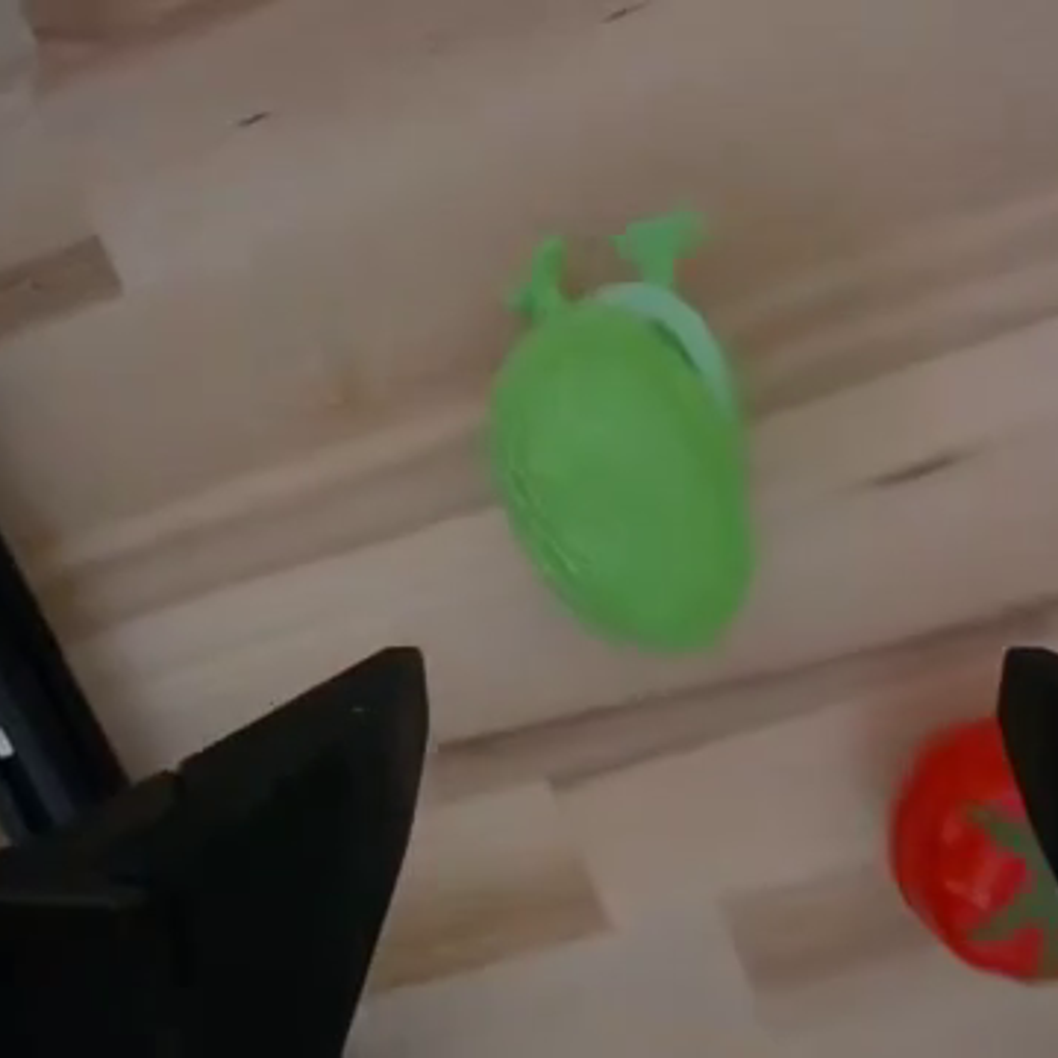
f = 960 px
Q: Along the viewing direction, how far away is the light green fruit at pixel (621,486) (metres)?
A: Around 0.177m.
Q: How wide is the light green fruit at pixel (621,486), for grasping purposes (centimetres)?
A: Around 4.9cm across.
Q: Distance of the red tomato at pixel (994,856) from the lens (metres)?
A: I'd say 0.185m.
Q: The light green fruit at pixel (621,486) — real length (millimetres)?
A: Approximately 70mm.
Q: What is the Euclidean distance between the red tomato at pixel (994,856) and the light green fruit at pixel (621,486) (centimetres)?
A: Roughly 10.3cm.
